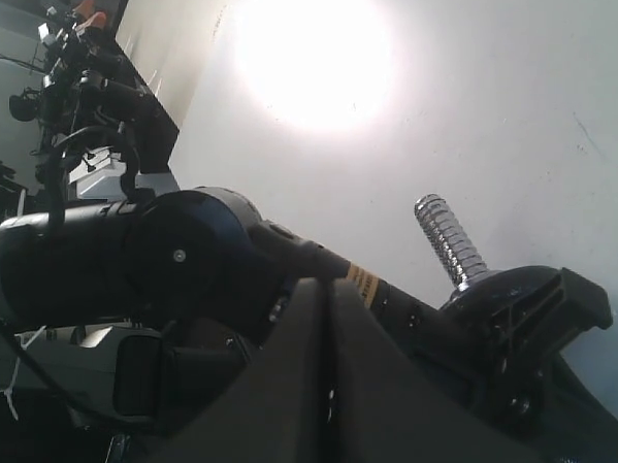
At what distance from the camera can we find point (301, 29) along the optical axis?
64.2 centimetres

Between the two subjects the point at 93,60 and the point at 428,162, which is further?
the point at 93,60

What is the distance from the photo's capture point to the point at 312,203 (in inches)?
21.38

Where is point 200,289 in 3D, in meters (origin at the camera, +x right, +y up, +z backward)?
(-0.051, -0.027, -0.240)

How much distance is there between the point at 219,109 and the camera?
2.623 ft

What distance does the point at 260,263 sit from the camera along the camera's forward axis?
23.8cm

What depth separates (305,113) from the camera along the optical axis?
0.590 m

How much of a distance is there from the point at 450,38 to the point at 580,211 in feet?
0.677

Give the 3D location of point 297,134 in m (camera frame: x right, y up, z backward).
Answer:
(-0.013, 0.114, -0.594)

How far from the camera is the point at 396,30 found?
0.501 meters

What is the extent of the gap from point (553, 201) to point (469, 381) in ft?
0.517

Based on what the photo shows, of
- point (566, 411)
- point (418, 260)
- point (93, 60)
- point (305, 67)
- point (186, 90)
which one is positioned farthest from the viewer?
point (93, 60)

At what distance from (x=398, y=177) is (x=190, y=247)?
0.849ft

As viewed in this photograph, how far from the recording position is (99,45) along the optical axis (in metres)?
1.263

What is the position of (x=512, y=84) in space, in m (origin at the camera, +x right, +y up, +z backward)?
(0.153, 0.111, -0.379)

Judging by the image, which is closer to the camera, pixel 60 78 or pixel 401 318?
pixel 401 318

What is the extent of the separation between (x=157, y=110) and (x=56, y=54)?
27.0cm

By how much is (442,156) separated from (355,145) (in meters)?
0.114

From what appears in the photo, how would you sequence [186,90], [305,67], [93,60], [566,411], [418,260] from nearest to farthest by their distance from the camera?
[566,411], [418,260], [305,67], [186,90], [93,60]

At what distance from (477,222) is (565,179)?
0.219 feet

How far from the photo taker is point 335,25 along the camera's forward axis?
0.582m

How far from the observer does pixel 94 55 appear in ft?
3.970

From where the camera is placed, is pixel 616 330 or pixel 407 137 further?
pixel 407 137
